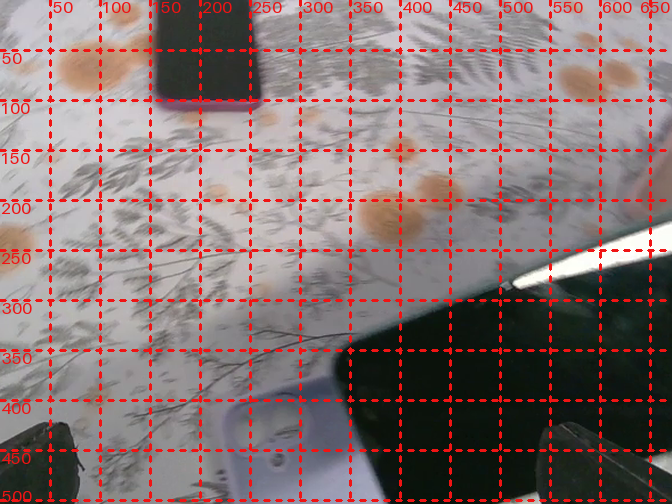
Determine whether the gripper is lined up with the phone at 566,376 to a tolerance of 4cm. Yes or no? No
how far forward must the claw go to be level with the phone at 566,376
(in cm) 5.5cm
